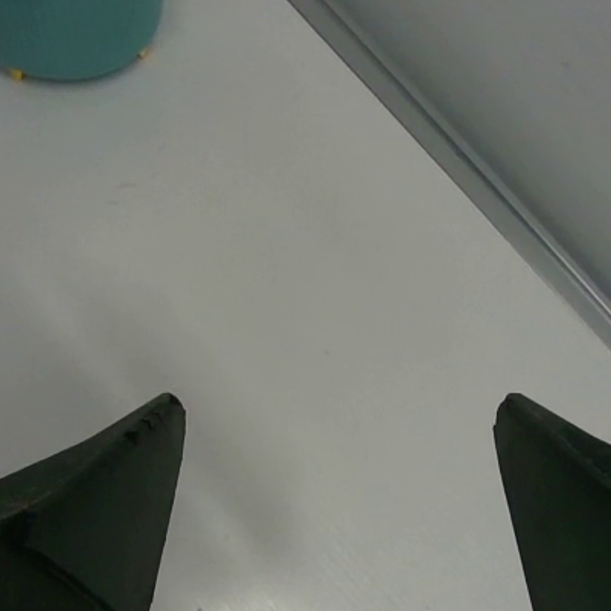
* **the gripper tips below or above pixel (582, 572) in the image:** above
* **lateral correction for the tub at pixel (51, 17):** left: 173mm
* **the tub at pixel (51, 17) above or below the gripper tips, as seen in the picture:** above
